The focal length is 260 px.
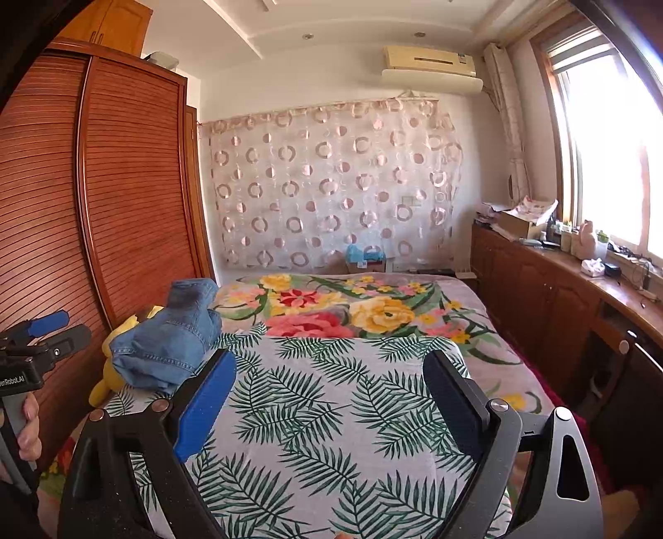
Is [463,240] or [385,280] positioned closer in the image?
[385,280]

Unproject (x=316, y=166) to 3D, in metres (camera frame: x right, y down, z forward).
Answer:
(-0.103, -0.944, 1.907)

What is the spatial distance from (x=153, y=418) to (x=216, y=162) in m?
2.379

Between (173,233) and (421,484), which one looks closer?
(421,484)

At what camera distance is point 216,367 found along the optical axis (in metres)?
0.100

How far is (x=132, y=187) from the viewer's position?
78.8 cm

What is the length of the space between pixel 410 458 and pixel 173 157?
1.477 m

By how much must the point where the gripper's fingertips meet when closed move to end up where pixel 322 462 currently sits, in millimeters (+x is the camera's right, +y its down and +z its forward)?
(-9, 181, 129)

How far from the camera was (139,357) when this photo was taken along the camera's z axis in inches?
13.86

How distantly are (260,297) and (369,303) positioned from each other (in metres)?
0.550

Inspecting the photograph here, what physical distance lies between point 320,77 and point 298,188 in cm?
101.7

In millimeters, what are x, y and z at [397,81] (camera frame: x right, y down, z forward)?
(532, -1583, 1496)

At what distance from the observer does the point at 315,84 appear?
5.449ft

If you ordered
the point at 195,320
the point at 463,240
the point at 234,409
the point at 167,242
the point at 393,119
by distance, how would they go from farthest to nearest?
the point at 463,240
the point at 393,119
the point at 167,242
the point at 195,320
the point at 234,409

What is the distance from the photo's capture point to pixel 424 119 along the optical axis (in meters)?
1.653

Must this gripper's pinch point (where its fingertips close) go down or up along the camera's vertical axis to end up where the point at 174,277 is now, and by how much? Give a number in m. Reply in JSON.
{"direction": "up", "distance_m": 0.067}

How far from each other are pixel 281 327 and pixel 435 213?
1.561m

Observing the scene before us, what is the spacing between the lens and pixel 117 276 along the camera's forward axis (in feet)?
2.448

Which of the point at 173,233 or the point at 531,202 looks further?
the point at 531,202

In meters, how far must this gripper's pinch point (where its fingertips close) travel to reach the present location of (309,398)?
0.280

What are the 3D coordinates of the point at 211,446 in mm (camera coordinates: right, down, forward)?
(-161, 223, 274)

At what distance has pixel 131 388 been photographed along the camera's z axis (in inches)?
14.56

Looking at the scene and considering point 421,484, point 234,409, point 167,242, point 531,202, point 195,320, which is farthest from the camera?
point 531,202

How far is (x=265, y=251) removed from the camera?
2201mm

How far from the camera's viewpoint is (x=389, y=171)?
186.3cm

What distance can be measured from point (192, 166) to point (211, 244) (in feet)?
3.504

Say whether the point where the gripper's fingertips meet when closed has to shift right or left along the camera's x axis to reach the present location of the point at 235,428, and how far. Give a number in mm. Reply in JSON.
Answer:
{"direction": "left", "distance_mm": 135}
